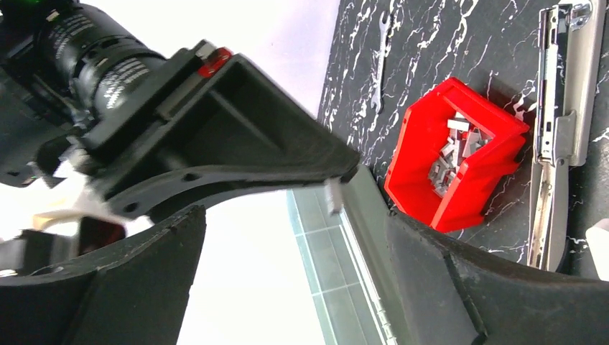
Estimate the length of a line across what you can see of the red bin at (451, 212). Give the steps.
Actual size: about 13.1 cm
Edge pixels: (401, 127), (494, 186)
Size in the image = sqrt((494 - 401)^2 + (186 - 127)^2) = 110 px
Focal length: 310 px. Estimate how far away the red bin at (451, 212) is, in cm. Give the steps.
Distance from the camera = focal length * actual size / size in the image = 310 * 13.1 / 110 = 36.9 cm
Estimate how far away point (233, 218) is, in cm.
82.6
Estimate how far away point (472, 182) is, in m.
0.340
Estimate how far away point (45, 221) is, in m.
0.162
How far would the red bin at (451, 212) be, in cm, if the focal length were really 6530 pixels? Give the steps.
Distance from the camera = focal length * actual size / size in the image = 6530 * 13.1 / 110 = 777.7 cm
